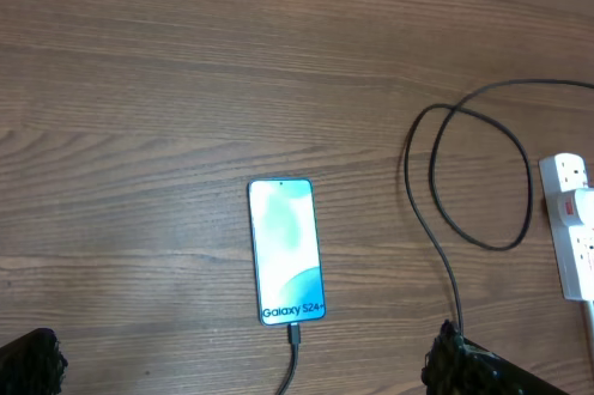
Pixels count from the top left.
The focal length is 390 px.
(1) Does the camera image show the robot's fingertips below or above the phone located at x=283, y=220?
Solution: below
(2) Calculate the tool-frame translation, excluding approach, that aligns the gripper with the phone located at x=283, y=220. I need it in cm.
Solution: right 3.5 cm, then down 12.5 cm
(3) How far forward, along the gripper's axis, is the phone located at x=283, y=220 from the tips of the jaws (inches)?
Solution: around 12.4 in
